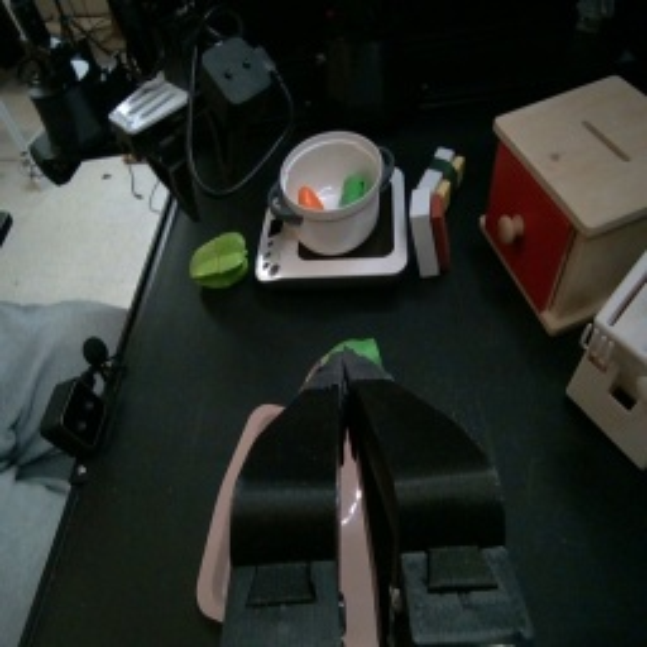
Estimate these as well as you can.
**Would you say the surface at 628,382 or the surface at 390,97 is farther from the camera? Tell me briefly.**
The surface at 390,97 is the more distant one.

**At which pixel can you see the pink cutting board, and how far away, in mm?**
221,549, 307 mm

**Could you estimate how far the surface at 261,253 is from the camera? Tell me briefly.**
It's about 463 mm away.

